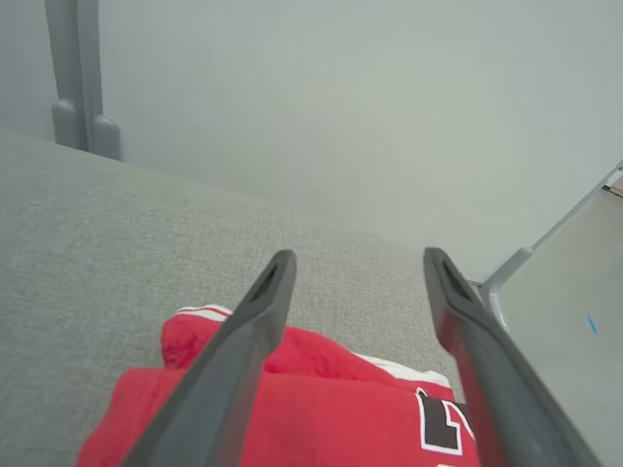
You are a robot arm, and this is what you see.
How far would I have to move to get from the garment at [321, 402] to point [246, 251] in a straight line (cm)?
16.1 cm.

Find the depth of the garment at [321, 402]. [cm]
14.7 cm.

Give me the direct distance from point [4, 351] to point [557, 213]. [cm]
88.4 cm.

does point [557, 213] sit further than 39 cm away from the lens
Yes.

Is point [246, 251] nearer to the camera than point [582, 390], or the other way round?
Point [246, 251].

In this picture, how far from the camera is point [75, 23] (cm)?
49.7 cm.

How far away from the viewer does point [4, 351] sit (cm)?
17.4 cm.

